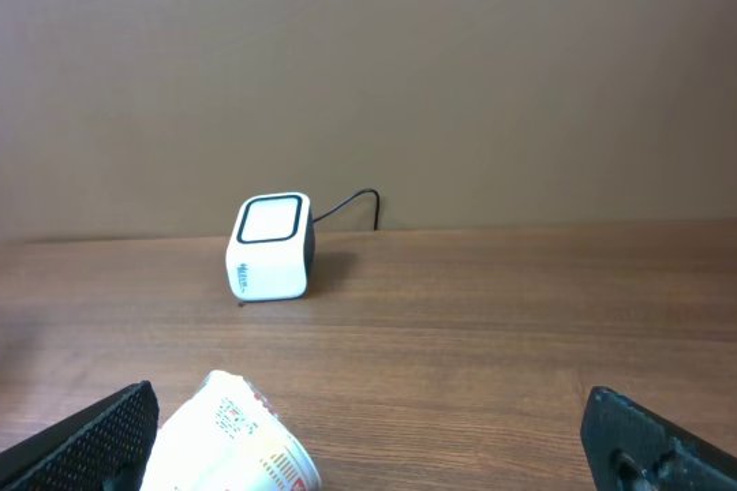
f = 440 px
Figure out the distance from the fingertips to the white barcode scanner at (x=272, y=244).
~41.1 cm
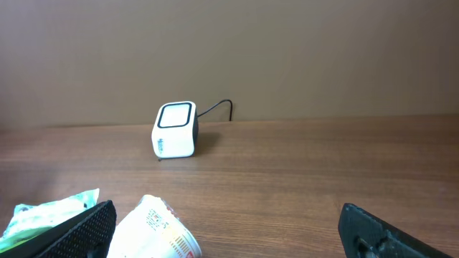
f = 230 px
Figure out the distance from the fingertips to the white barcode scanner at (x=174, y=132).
~40.6 cm
